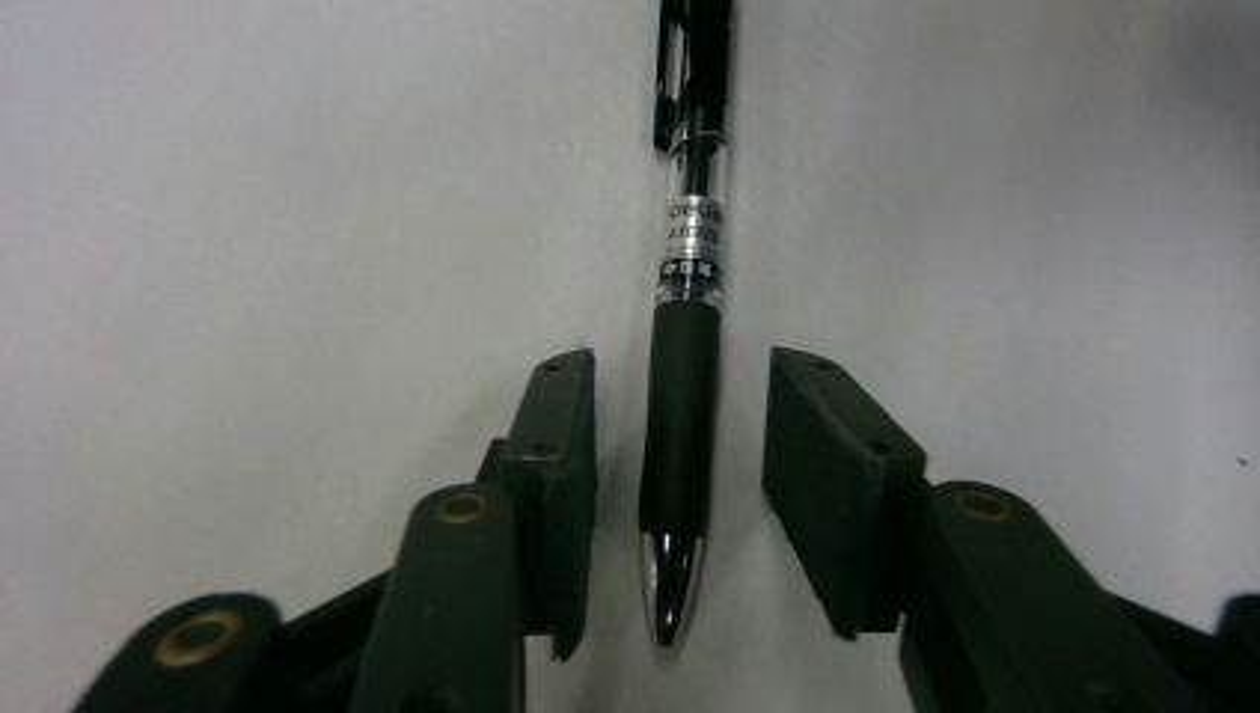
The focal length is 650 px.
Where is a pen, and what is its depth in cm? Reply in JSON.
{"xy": [687, 138], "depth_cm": 12.7}
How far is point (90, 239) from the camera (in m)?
0.121
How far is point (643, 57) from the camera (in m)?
0.143
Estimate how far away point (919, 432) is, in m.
0.118
